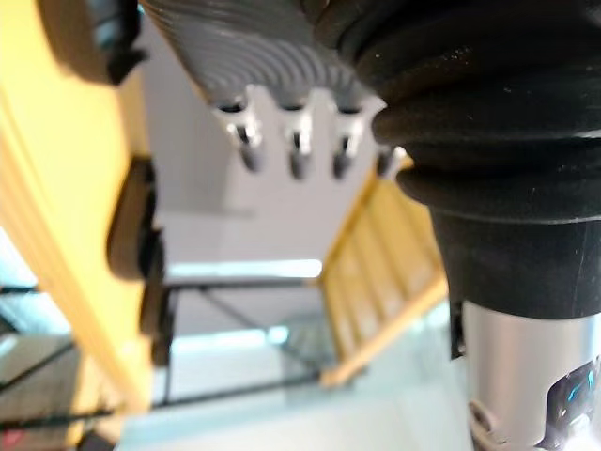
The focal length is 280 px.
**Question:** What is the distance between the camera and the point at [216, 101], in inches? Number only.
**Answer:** 4.2

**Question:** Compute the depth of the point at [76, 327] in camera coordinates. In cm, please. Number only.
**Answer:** 42.4

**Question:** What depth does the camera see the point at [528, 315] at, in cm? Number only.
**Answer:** 6.1

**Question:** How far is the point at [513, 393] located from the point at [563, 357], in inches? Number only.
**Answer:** 0.6

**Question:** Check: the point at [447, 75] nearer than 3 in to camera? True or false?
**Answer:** true

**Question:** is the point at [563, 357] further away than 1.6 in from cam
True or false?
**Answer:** true

